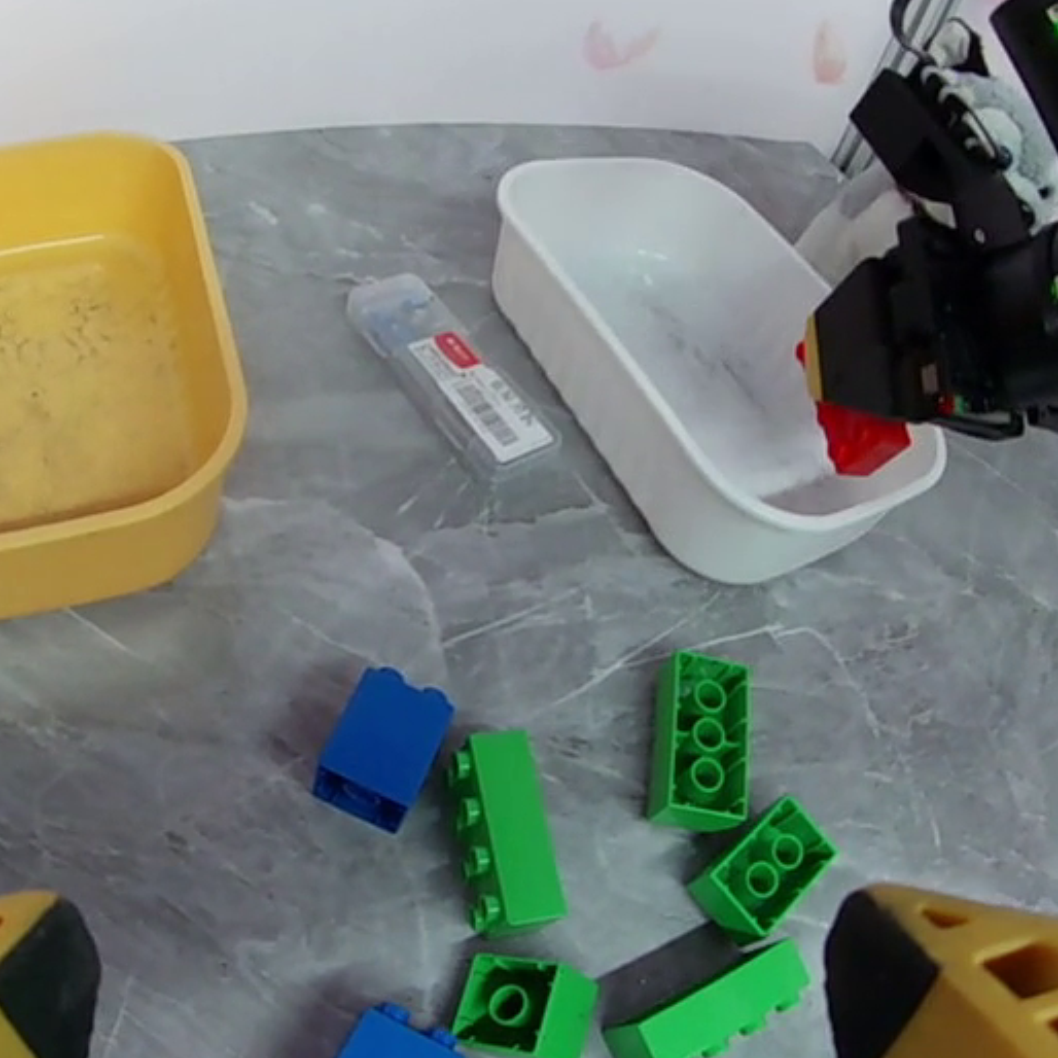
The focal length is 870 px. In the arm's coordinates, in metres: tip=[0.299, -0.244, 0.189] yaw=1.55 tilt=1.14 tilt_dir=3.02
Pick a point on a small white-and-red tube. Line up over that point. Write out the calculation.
Small white-and-red tube: pixel (460, 373)
Where the gripper would land: (353, 1023)
Error right in the image ≈ 0.031 m
Error up in the image ≈ 0.270 m
Image right, in the arm's axes = (cos(yaw), sin(yaw)) = (cos(1.55), sin(1.55)) = (0.021, 1.000)
Image up, in the arm's axes = (-sin(yaw), cos(yaw)) = (-1.000, 0.021)
Move = error right × image right + error up × image up = 0.031 × (0.021, 1.000) + 0.270 × (-1.000, 0.021) = (-0.269, 0.037) m
Target = tip + move = (0.299, -0.244) + (-0.269, 0.037) = (0.030, -0.207) m
Distance to move = √((-0.269)² + 0.037²) = 0.272 m
Lined up to begin with (within 0.02 m)? 0.272 ≥ 0.02, so no
